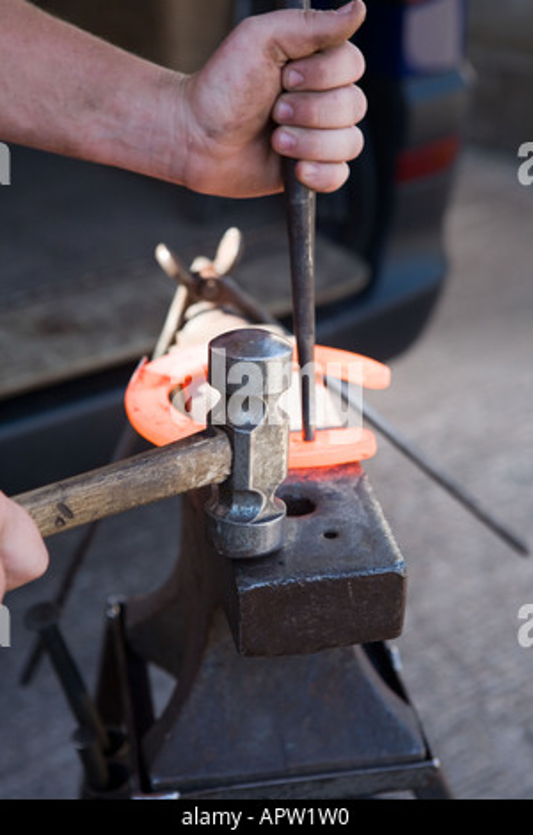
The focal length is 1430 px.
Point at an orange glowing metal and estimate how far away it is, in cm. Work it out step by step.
Pixel: (196, 372)
Edge pixels: (127, 395), (386, 388)
Size in the image = √((386 − 127)² + (395 − 388)²) = 259 px
True size ≈ 14.9 cm
Distance = focal length × true size / size in the image = 1430 × 14.9 / 259 = 82.3 cm
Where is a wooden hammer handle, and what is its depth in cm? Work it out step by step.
Pixel: (130, 484)
Edge pixels: (31, 514), (231, 452)
Size in the image = √((231 − 31)² + (514 − 452)²) = 209 px
True size ≈ 10.5 cm
Distance = focal length × true size / size in the image = 1430 × 10.5 / 209 = 71.8 cm
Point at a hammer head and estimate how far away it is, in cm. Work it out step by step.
Pixel: (251, 441)
Edge pixels: (247, 556), (253, 329)
Size in the image = √((253 − 247)² + (556 − 329)²) = 227 px
True size ≈ 11.5 cm
Distance = focal length × true size / size in the image = 1430 × 11.5 / 227 = 72.4 cm
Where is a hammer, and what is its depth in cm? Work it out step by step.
Pixel: (201, 457)
Edge pixels: (45, 535), (283, 411)
Size in the image = √((283 − 45)² + (535 − 411)²) = 268 px
True size ≈ 13.5 cm
Distance = focal length × true size / size in the image = 1430 × 13.5 / 268 = 72.0 cm
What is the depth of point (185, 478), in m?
0.722
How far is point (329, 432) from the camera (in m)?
0.830
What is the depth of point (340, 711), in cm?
86.6
